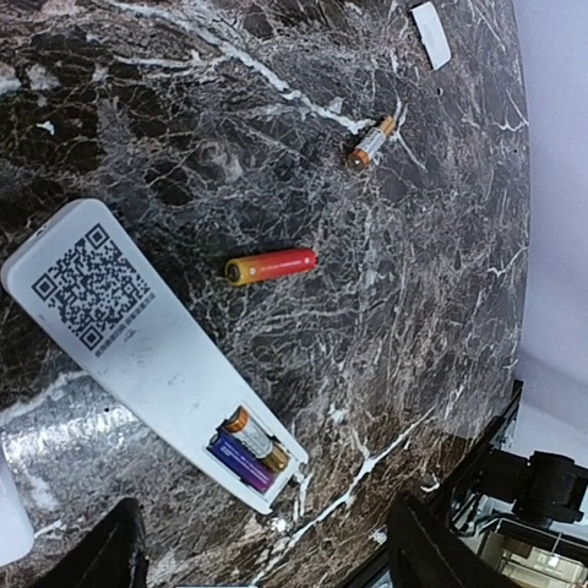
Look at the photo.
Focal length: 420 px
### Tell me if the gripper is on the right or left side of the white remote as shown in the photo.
right

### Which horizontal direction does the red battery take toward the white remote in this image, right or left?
left

